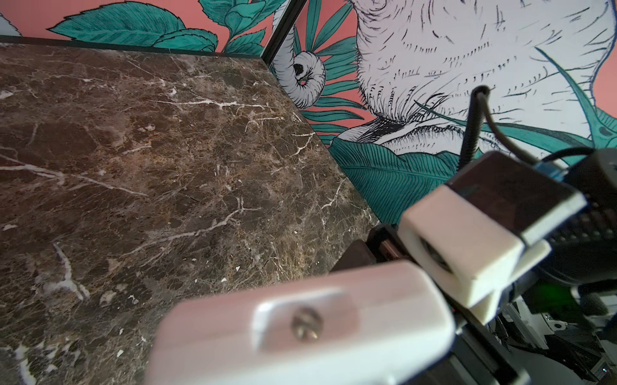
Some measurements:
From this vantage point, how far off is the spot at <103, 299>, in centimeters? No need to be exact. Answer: 25 cm
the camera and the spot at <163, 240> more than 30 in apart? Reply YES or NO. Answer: NO
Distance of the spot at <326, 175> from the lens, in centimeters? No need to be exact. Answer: 65 cm
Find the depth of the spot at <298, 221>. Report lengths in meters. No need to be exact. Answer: 0.49 m
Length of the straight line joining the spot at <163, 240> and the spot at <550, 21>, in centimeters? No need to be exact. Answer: 80 cm
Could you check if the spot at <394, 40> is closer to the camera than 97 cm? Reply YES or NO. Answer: YES
